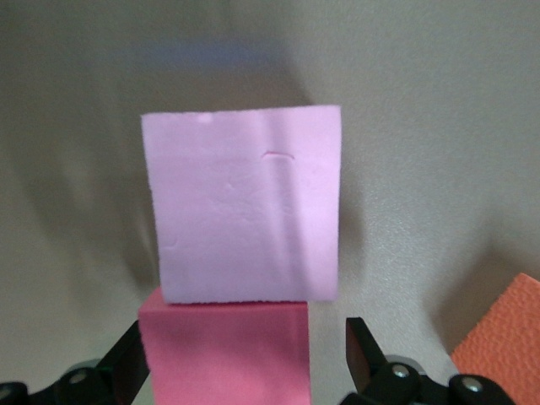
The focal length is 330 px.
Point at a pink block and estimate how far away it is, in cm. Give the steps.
Location: (245, 181)
Edges: (241, 112), (249, 300)
Size in the image = √((249 - 241)² + (300 - 112)²) = 188 px
Physical size ≈ 6.1 cm
Depth = focal length · physical size / size in the image = 330 · 6.1 / 188 = 10.7 cm
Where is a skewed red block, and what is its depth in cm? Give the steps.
Location: (240, 353)
Edges: (144, 346), (308, 346)
Size in the image = 308 - 144 = 164 px
Physical size ≈ 5.8 cm
Depth = focal length · physical size / size in the image = 330 · 5.8 / 164 = 11.7 cm
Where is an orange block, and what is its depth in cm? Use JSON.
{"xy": [499, 350], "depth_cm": 14.9}
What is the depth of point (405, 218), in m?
0.16
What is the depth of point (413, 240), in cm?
16.2
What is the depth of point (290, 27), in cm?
14.2
